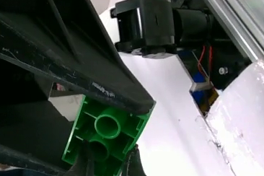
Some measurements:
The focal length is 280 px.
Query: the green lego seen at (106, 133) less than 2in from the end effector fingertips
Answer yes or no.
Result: Yes.
